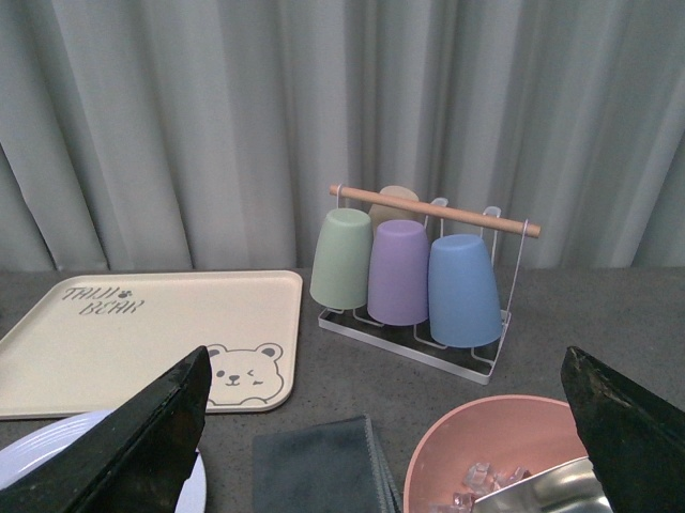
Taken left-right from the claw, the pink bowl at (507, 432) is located one hundred twenty-eight millimetres right.
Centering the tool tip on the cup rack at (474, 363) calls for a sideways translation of one hundred forty-six millimetres right.
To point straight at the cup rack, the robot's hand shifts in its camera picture down.
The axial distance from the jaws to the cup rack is three hundred millimetres.
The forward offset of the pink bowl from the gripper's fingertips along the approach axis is one hundred fifty-eight millimetres.
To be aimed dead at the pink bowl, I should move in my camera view down.
